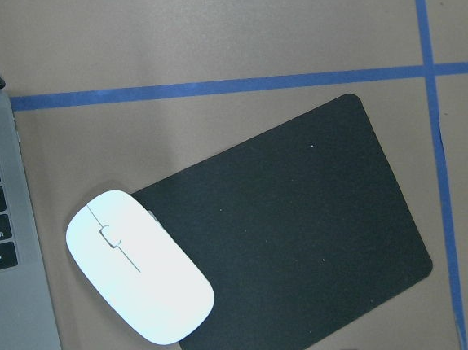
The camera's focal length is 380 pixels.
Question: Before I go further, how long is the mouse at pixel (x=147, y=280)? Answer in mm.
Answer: Approx. 123 mm.

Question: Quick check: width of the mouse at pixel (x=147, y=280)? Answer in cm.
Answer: Approx. 6.4 cm.

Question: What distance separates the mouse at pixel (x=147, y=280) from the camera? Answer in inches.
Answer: Approx. 11.0 in.

